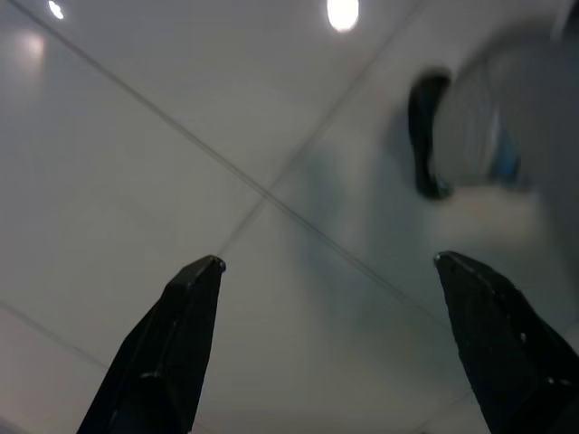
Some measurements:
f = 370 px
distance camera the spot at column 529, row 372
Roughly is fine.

about 7 centimeters

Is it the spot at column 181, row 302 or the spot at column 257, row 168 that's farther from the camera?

the spot at column 257, row 168

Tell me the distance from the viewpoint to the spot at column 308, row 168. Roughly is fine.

about 58 centimeters

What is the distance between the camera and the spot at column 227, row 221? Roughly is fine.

about 61 centimeters

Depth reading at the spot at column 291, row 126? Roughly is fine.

about 57 centimeters

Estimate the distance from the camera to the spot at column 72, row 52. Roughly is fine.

about 55 centimeters

